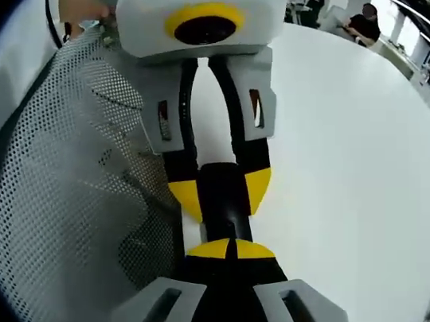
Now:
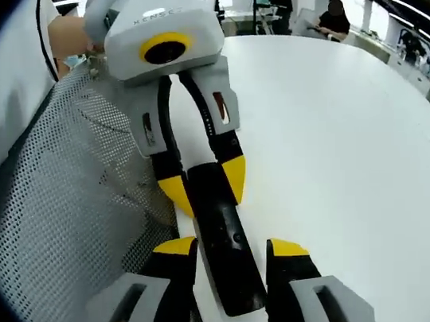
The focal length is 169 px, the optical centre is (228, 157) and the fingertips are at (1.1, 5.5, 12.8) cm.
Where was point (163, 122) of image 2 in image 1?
[183, 115]
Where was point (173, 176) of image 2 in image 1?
[187, 180]
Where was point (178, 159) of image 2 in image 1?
[194, 157]
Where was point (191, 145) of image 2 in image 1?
[206, 138]
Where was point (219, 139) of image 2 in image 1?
[247, 146]
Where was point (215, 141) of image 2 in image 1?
[242, 147]
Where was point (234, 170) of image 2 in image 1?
[256, 182]
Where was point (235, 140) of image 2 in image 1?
[266, 150]
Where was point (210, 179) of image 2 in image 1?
[225, 183]
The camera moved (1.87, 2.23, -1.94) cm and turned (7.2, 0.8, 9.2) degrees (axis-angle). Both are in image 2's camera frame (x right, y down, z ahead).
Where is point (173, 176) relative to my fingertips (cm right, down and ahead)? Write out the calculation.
In image 1: (187, 180)
Lens distortion: small
With the camera's turn undone = (187, 180) rotated by (-7.2, -0.8, -9.2) degrees = (189, 209)
Disparity in y = 209 − 176 = 33 px
Pixels from centre = 209 − 157 = 52 px
Depth = (focal length × move down − pixels from centre × move ahead) / disparity = (169 × 2.23 − 52 × (-1.94)) / 33 = (376.87 − (-100.88)) / 33 = 477.75 / 33 = 14.5 cm
Right of the camera ≈ -5.0 cm
Down from the camera ≈ 1.7 cm
Offset = (right, down, depth) − fingertips = (-5.0, 1.7, 14.5) − (1.1, 5.5, 12.8) = (-6.1, -3.8, 1.7) cm
Would the fingertips close on that exact spot? no
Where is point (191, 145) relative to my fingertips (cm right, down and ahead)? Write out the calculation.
In image 1: (206, 138)
Lens distortion: small
With the camera's turn undone = (206, 138) rotated by (-7.2, -0.8, -9.2) degrees = (203, 163)
Disparity in y = 163 − 145 = 18 px
Pixels from centre = 163 − 157 = 6 px
Depth = (focal length × move down − pixels from centre × move ahead) / disparity = (169 × 2.23 − 6 × (-1.94)) / 18 = (376.87 − (-11.64)) / 18 = 388.51 / 18 = 21.6 cm
Right of the camera ≈ -4.9 cm
Down from the camera ≈ -1.5 cm
Offset = (right, down, depth) − fingertips = (-4.9, -1.5, 21.6) − (1.1, 5.5, 12.8) = (-6.0, -7.0, 8.8) cm
Would the fingertips close on that exact spot? no
